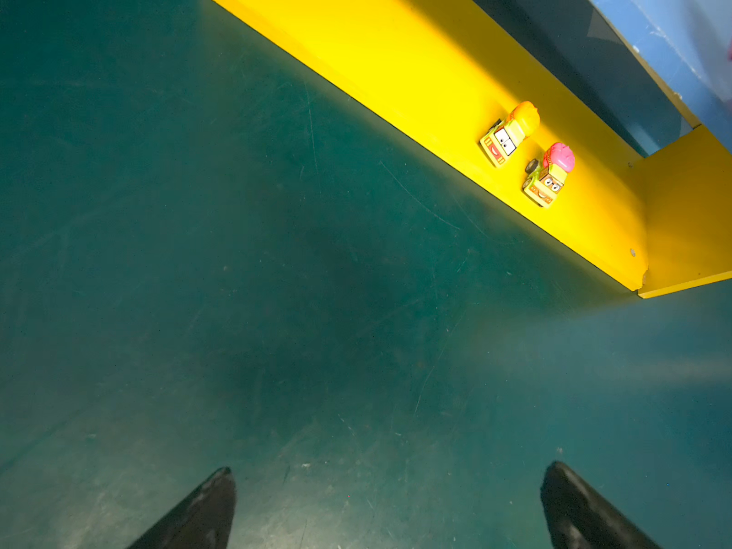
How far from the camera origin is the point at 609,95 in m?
0.418

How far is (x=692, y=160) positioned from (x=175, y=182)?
0.513 m

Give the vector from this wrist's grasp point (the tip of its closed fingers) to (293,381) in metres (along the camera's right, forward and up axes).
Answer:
(-0.049, 0.093, -0.001)

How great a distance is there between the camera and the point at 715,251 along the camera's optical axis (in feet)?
0.929

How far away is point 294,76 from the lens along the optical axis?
0.804 feet

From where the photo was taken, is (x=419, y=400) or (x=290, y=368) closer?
(x=290, y=368)

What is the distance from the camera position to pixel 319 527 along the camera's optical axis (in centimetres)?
16.3

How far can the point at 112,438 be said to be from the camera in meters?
0.148

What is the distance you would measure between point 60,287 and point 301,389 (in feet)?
0.413

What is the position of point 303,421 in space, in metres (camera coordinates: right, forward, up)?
(-0.036, 0.177, -0.081)

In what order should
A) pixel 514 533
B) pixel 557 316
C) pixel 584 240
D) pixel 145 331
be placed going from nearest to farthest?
1. pixel 145 331
2. pixel 514 533
3. pixel 557 316
4. pixel 584 240

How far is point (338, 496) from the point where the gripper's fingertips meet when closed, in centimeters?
10.5

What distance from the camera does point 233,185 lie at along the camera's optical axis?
205 mm

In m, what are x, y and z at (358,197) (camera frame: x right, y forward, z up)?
(-0.005, 0.235, 0.052)

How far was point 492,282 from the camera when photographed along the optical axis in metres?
0.260

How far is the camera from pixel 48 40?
193 millimetres

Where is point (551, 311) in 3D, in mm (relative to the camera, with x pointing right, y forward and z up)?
(177, 277, -34)

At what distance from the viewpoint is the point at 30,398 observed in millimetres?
143

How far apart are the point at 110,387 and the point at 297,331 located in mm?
91

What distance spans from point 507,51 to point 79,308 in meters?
0.419

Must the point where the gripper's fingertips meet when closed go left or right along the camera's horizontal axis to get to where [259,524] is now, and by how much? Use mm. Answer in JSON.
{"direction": "left", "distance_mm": 61}

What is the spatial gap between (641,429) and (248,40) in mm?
469

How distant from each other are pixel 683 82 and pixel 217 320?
11.63 inches

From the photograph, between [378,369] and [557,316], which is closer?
[378,369]

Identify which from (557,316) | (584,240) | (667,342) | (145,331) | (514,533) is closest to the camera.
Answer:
(145,331)

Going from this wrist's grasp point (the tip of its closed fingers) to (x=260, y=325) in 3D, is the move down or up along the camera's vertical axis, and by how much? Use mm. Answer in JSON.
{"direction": "up", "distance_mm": 29}

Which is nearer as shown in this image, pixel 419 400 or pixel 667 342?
pixel 419 400
